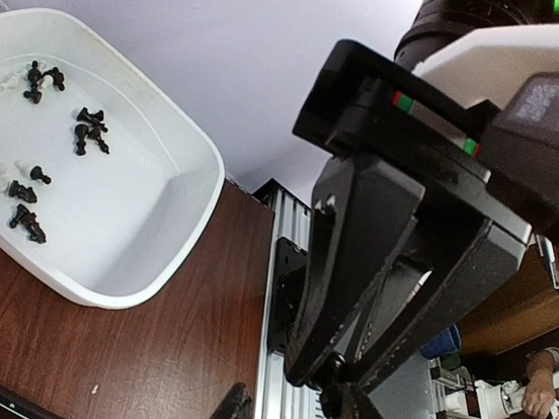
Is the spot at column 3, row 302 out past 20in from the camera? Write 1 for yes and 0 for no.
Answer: 0
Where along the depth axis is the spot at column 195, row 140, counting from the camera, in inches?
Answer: Approximately 16.8in.
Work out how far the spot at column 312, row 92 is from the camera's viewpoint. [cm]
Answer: Approximately 9.9cm.
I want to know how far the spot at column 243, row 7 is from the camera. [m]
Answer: Approximately 0.411m.
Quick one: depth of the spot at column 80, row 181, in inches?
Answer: Approximately 13.6in.
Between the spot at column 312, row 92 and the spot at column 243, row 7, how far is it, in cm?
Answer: Approximately 39.9cm.
